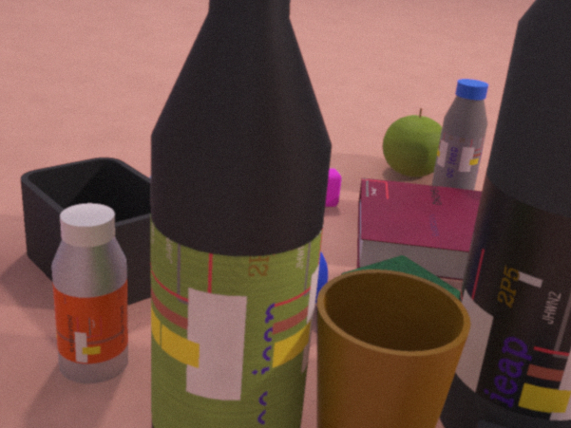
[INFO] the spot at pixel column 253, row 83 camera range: 25.2 centimeters
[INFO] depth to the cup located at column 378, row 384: 29.5 centimeters
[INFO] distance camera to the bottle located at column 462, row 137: 67.0 centimeters
